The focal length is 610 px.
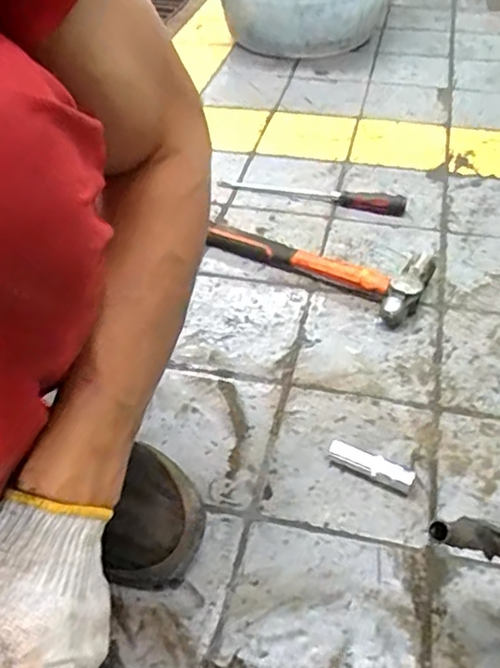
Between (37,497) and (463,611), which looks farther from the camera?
(463,611)

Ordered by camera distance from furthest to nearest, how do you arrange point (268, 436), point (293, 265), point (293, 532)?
point (293, 265), point (268, 436), point (293, 532)

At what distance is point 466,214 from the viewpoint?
85.2cm

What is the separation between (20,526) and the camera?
0.334 m

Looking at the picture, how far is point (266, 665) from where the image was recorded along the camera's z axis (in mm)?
462

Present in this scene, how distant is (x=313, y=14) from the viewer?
1.189 meters

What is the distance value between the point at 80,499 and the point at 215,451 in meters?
0.253

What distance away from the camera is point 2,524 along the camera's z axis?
33.7 cm

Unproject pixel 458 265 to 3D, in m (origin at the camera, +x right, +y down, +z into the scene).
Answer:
(0.268, -0.088, 0.778)

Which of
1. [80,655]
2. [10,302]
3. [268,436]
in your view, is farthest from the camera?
[268,436]

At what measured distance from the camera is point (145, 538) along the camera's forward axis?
484 mm

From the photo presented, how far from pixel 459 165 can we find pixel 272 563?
0.704m

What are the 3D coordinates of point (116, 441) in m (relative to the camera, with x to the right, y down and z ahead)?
(-0.079, 0.063, 0.366)

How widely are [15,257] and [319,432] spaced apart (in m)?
0.446

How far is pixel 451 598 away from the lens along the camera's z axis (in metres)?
0.491

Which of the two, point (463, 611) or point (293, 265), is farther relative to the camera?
point (293, 265)

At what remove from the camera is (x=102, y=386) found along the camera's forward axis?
0.356 metres

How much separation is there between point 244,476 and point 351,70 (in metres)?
0.944

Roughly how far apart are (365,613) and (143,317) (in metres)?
0.297

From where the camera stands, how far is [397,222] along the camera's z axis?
0.849 metres

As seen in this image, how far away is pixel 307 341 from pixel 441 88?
0.727 metres

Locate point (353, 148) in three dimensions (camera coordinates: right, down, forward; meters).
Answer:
(0.172, -0.308, 1.006)

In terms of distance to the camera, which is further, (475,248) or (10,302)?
(475,248)
